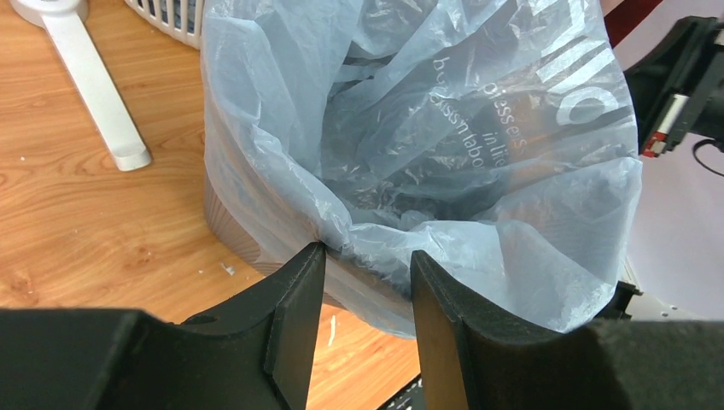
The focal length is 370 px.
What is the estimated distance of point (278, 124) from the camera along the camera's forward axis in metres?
0.163

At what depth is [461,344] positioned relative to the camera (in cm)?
6.7

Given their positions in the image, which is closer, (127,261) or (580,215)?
(580,215)

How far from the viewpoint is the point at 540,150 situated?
0.867 feet

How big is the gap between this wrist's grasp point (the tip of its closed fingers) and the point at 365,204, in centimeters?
13.8

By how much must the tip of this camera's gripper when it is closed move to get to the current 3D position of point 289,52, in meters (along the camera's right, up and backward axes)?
(-0.037, 0.094, -0.027)

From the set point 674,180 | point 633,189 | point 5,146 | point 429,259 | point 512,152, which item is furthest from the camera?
point 674,180

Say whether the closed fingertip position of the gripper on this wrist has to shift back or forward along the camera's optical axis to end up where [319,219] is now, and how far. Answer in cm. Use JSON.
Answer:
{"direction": "back", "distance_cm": 1.8}

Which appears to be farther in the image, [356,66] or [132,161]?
[132,161]

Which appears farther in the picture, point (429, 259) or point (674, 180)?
point (674, 180)

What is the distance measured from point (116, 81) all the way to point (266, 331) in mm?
418

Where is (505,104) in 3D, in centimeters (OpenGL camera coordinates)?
(9.7, 7.4, -26.2)

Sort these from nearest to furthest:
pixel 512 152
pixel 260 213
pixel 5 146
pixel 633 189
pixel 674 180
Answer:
pixel 260 213 < pixel 633 189 < pixel 512 152 < pixel 5 146 < pixel 674 180

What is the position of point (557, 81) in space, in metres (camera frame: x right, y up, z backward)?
(0.130, 0.088, -0.252)

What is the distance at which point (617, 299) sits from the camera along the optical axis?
47.5cm

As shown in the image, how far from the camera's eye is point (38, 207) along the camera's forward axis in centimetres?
32.7

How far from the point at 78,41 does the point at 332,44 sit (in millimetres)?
303

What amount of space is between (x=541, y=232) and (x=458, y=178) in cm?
8.0

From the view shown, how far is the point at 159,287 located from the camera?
1.179 ft

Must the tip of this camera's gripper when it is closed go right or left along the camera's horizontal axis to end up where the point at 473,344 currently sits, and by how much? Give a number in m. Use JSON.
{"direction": "right", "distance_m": 0.017}

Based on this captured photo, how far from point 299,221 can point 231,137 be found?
4.0 cm

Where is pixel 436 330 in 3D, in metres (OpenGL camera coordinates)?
(0.016, -0.029, -0.088)

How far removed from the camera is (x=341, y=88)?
10.41 inches

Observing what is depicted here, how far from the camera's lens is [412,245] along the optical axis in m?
0.160

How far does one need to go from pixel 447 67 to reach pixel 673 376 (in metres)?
0.254

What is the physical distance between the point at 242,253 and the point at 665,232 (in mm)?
751

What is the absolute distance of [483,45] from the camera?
248mm
